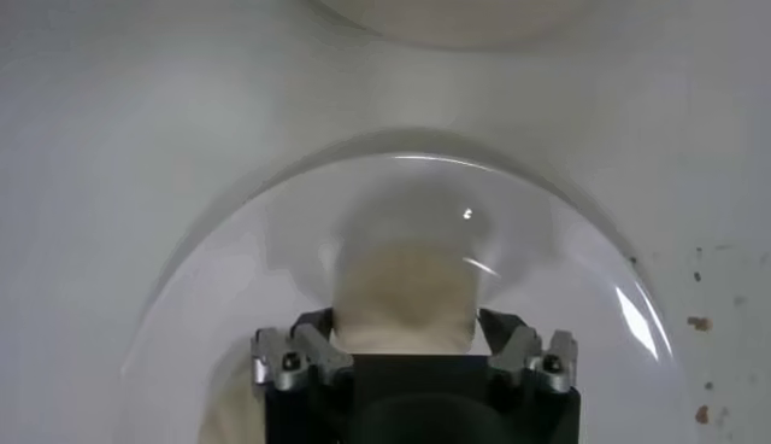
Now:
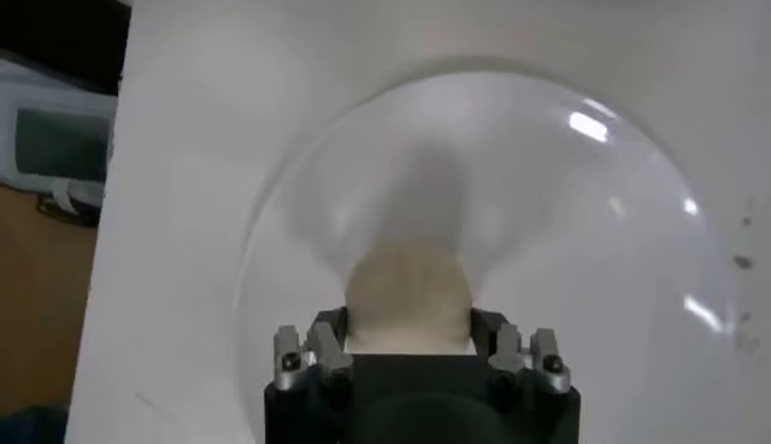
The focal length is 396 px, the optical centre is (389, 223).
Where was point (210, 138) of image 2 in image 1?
[86, 252]
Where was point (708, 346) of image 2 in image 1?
[668, 424]
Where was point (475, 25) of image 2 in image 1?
[368, 95]
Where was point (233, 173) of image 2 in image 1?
[114, 288]
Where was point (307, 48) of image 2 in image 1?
[187, 141]
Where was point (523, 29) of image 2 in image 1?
[421, 93]
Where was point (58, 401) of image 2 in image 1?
out of view
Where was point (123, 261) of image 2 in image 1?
out of view
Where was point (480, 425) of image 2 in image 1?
on the gripper
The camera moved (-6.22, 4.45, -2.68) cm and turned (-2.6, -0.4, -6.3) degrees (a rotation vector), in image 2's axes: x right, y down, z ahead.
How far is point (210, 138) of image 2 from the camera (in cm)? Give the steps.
In image 1: (86, 252)
Lens distortion: small
Without the rotation = (86, 252) rotated by (2.6, 0.4, 6.3) degrees = (90, 201)
Parallax in x = 90 - 210 = -120 px
Pixels from centre = 90 - 389 = -299 px
Depth = (focal length * move right - pixels from centre * move ahead) / parallax = (396 * (-6.22) - (-299) * (-2.68)) / (-120) = (-2463.12 - 801.32) / (-120) = -3264.44 / (-120) = 27.2 cm
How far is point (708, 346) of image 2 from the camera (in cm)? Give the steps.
In image 1: (668, 424)
Lens distortion: small
Without the rotation = (668, 424) rotated by (2.6, 0.4, 6.3) degrees = (643, 431)
Parallax in y = 431 - 346 = 85 px
Pixels from centre = 431 - 223 = 208 px
Depth = (focal length * move down - pixels from centre * move ahead) / parallax = (396 * 4.45 - 208 * (-2.68)) / 85 = (1762.2 - (-557.44)) / 85 = 2319.64 / 85 = 27.3 cm
